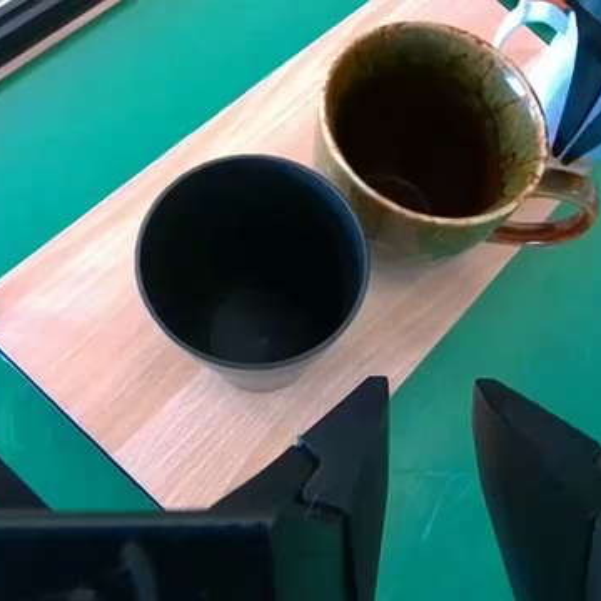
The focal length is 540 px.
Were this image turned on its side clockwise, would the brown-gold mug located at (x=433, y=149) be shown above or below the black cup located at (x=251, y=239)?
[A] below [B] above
A
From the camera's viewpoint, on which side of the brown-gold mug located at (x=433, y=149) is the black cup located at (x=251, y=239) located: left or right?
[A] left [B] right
A
